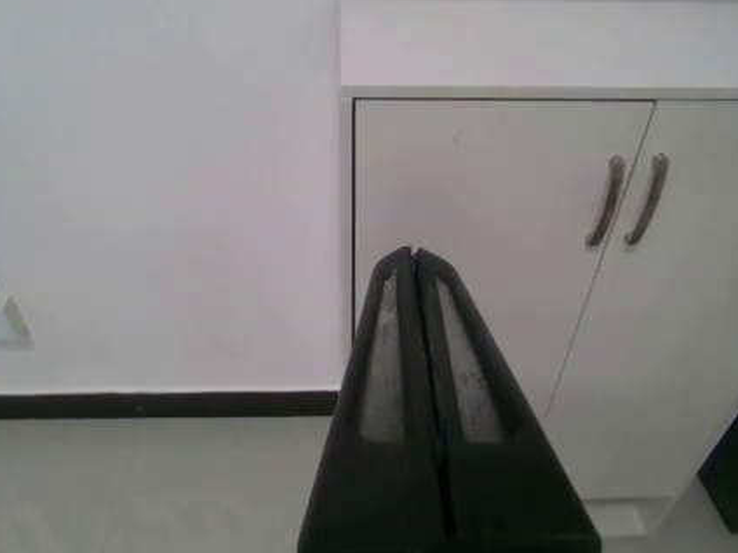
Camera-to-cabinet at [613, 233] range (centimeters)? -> The distance between the lens and the cabinet at [613, 233] is 53.5 centimetres.
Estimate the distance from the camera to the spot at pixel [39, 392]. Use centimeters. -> The z-distance from the camera to the spot at pixel [39, 392] is 103.3 centimetres.
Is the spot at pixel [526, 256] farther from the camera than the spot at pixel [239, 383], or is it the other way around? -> In terms of distance to the camera, between the spot at pixel [526, 256] and the spot at pixel [239, 383] the larger belongs to the spot at pixel [239, 383].
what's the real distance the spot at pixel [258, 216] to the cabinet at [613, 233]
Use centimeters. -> The spot at pixel [258, 216] and the cabinet at [613, 233] are 48.4 centimetres apart.
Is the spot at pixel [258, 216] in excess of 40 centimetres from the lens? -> Yep.
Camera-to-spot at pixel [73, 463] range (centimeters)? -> The image puts the spot at pixel [73, 463] at a depth of 101.1 centimetres.
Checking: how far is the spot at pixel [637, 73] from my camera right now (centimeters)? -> Seen from the camera, the spot at pixel [637, 73] lies at a depth of 47.0 centimetres.
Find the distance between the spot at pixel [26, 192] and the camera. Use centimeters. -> The image puts the spot at pixel [26, 192] at a depth of 77.9 centimetres.
